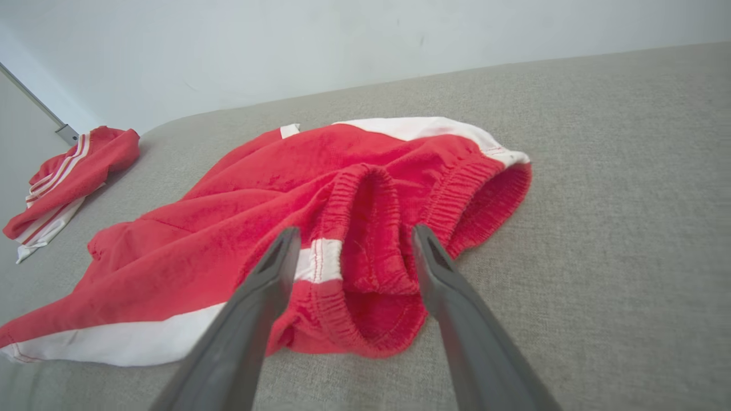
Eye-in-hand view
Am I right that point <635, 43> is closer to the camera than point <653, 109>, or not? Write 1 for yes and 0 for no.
0
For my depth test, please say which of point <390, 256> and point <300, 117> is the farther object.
point <300, 117>
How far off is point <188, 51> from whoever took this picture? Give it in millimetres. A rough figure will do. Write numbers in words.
six hundred twenty-two millimetres
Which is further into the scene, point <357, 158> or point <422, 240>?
point <357, 158>
